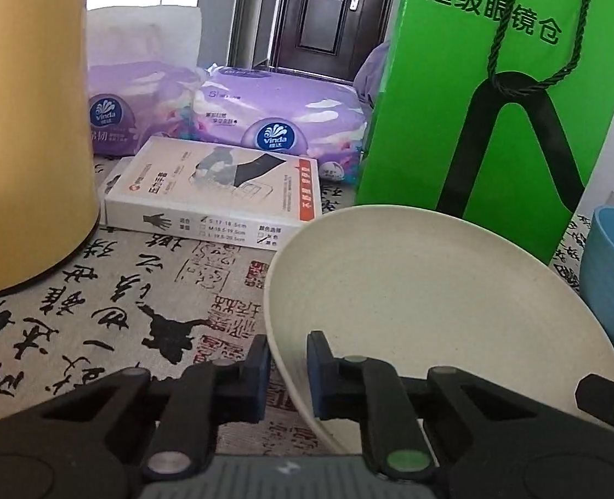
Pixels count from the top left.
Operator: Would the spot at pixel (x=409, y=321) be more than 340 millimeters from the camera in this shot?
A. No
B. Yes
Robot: A
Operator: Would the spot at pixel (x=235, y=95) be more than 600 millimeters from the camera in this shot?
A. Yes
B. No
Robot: B
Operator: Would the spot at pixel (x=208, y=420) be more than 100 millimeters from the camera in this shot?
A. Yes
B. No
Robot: B
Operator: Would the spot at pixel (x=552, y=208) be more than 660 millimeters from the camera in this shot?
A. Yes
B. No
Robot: B
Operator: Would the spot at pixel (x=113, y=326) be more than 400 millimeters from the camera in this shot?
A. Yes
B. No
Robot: B
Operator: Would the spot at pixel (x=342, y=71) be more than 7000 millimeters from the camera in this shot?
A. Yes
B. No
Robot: B
